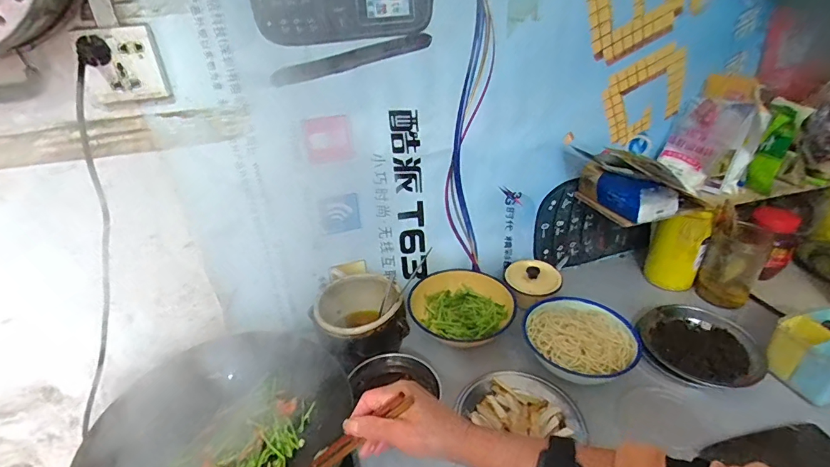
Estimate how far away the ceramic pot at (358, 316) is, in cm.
72.0
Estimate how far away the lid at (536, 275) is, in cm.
85.1
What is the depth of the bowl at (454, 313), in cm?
78.9
